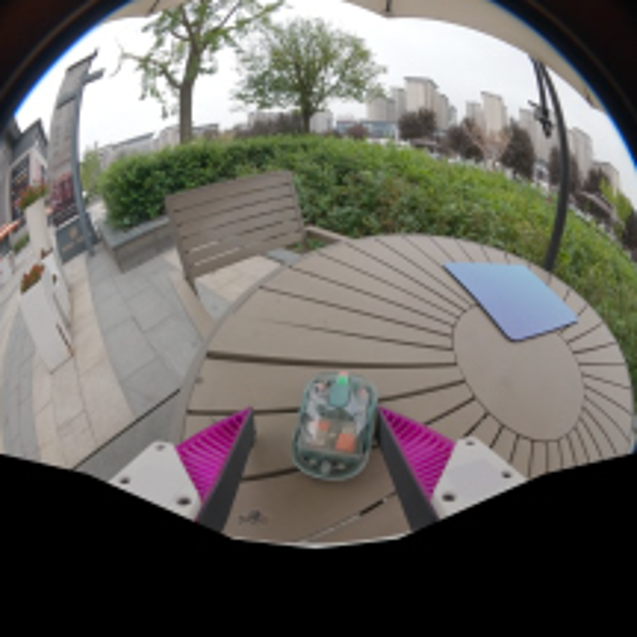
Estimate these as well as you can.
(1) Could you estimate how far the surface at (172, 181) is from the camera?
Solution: The camera is separated from the surface at (172, 181) by 8 feet.
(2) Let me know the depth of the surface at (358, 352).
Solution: As far as I can tell, the surface at (358, 352) is 1 foot from the camera.
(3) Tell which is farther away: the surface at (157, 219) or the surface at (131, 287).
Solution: Between the surface at (157, 219) and the surface at (131, 287), the one lying at greater depth is the surface at (157, 219).
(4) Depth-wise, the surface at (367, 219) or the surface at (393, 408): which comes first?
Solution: Checking the surface at (367, 219) against the surface at (393, 408), the one with less depth is the surface at (393, 408).
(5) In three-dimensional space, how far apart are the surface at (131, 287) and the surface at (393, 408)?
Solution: The distance of the surface at (131, 287) from the surface at (393, 408) is about 8 feet.
